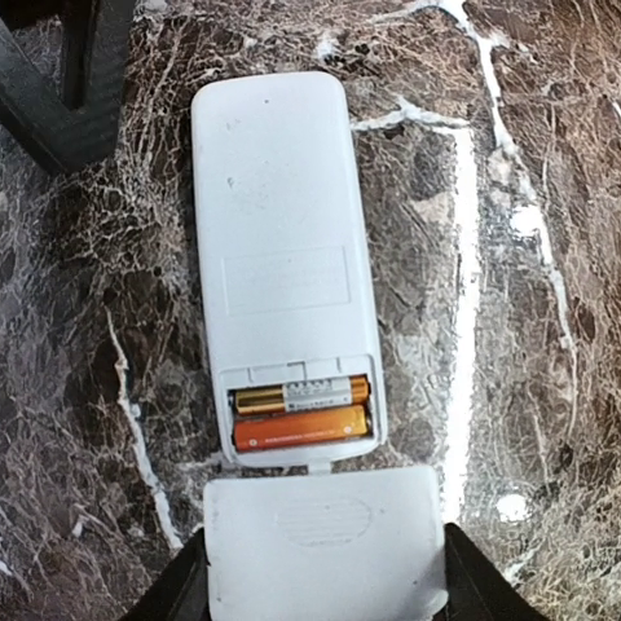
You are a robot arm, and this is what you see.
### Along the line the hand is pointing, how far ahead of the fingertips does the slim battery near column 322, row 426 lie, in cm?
~5.0 cm

